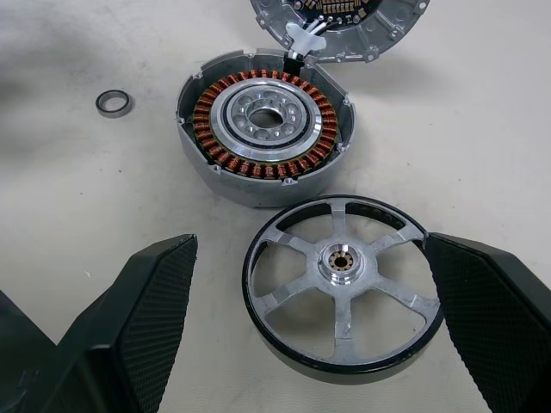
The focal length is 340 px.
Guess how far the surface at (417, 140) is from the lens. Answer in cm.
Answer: 21.6cm
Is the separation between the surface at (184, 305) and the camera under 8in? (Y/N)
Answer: Y
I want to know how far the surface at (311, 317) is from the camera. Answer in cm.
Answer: 15.7cm
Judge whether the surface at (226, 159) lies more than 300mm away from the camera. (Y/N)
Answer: N
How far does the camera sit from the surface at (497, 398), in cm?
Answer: 7.0cm
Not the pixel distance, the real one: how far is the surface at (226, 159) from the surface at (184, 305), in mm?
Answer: 88mm
